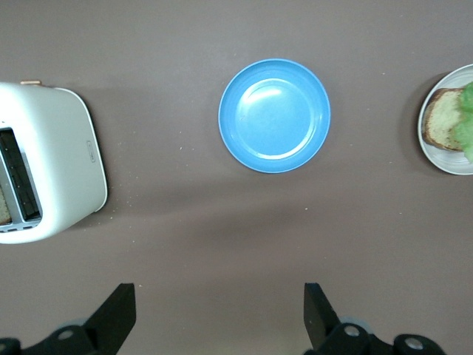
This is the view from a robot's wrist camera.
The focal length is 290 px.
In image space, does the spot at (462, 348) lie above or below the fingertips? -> Below.
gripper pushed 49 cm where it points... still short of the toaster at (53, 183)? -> No.
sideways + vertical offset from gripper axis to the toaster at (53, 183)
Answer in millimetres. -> left by 248 / up by 38
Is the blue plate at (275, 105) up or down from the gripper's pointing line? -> up
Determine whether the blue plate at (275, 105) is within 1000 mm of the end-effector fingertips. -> Yes.
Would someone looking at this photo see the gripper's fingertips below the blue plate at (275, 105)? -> Yes.
